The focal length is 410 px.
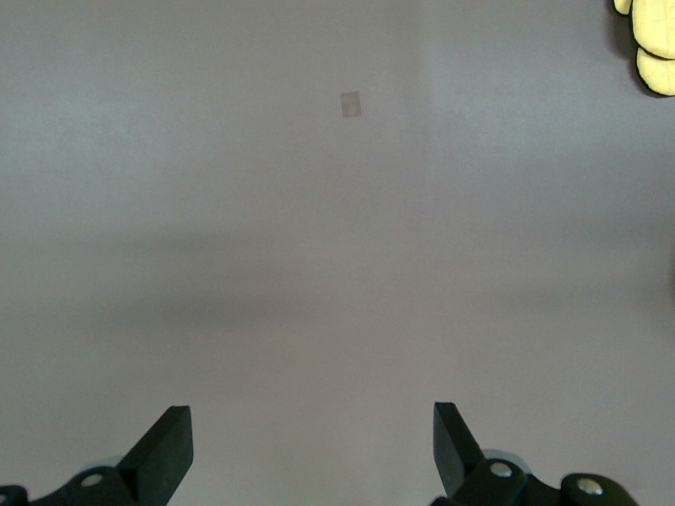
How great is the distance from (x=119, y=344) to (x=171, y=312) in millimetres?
94

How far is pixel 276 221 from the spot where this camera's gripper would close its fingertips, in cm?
40.4

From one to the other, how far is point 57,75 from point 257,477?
2.058ft

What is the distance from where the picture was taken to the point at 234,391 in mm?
601

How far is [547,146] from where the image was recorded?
0.521 m

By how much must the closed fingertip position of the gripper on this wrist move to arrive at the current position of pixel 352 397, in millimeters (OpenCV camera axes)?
(28, 144, 436)

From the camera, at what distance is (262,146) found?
0.525 metres

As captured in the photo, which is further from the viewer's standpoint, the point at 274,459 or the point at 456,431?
the point at 274,459

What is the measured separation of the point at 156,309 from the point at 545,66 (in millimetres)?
604

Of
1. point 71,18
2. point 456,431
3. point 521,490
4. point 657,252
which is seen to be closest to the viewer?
point 521,490

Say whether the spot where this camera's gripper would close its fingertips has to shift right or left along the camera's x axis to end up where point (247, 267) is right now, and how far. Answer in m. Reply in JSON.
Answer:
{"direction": "left", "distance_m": 0.118}

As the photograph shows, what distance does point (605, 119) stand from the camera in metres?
0.513

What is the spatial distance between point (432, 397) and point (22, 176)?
0.642 meters

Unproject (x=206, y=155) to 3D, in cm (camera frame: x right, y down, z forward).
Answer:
(-17.5, -13.3, 52.9)

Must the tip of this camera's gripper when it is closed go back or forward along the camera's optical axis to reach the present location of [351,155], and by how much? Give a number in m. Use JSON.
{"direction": "forward", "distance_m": 0.362}

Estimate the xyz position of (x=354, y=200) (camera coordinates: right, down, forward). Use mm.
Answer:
(18, -75, 539)

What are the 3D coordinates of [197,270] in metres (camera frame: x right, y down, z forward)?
(-0.197, 0.018, 0.562)

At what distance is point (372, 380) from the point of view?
594 mm

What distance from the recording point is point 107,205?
544 mm

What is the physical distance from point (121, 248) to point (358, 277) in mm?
326

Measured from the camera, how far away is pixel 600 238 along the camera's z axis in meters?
0.546

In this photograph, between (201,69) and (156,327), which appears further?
(156,327)

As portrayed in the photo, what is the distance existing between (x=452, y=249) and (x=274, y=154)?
0.267 meters

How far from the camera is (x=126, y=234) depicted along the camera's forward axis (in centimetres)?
55.2

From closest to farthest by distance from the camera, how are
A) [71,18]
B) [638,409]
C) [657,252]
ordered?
[71,18] → [657,252] → [638,409]

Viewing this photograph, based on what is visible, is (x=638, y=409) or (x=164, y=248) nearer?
(x=164, y=248)

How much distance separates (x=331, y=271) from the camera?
22.04 inches
